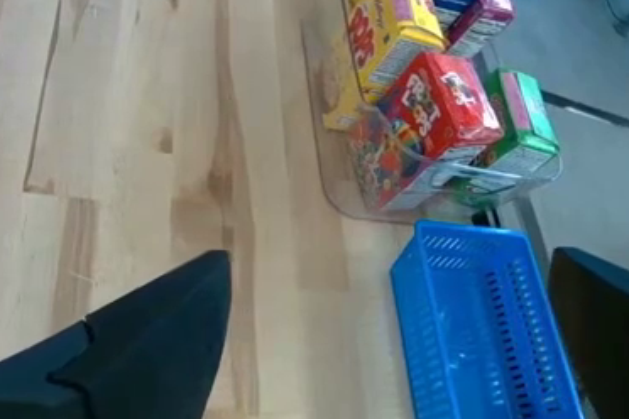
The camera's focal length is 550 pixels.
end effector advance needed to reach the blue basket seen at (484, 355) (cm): 26.7
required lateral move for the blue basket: right
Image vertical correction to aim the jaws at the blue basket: down
